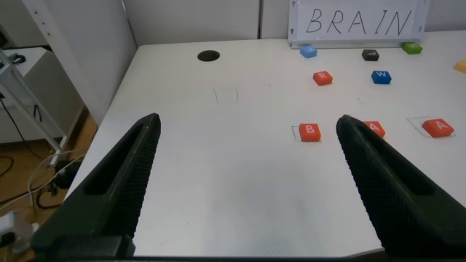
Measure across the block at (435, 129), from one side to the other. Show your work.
Real size: about 3.6 cm
Opposite edges: (430, 135), (444, 121)
Size in pixels = sqrt((444 - 430)^2 + (135 - 121)^2) = 20 px
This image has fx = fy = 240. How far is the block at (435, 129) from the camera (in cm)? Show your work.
Distance = focal length * real size / size in pixels = 240 * 3.6 / 20 = 43.2 cm
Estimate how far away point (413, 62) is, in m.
0.564
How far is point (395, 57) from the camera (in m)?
0.579
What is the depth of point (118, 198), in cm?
7.7
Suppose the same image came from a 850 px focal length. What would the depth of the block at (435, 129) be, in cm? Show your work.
Distance = focal length * real size / size in pixels = 850 * 3.6 / 20 = 153.0 cm
